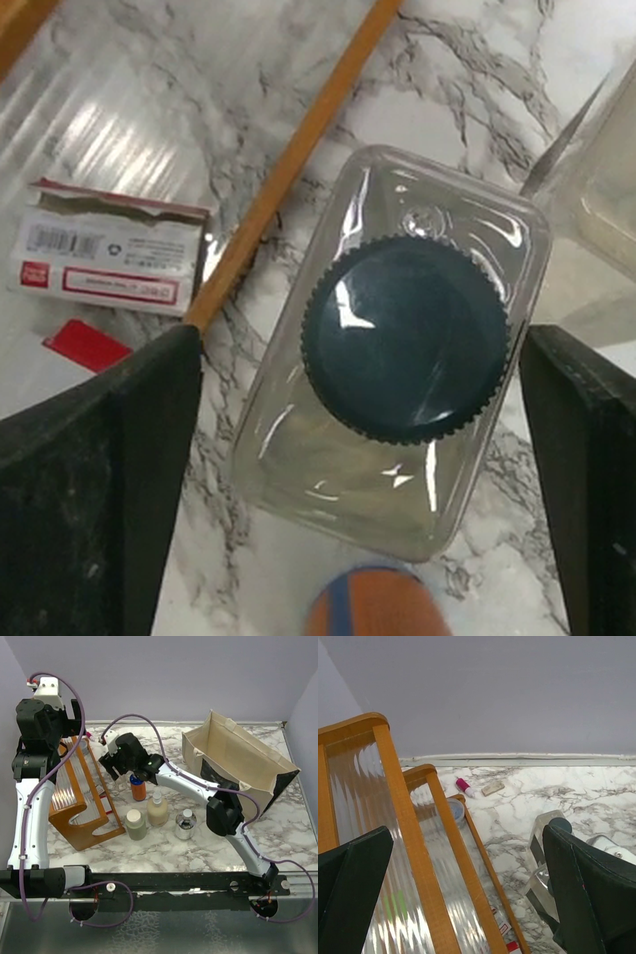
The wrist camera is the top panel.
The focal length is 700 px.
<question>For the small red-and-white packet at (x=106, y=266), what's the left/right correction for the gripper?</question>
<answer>0.103 m to the left</answer>
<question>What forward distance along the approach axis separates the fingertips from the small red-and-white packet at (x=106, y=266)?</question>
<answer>About 0.088 m</answer>
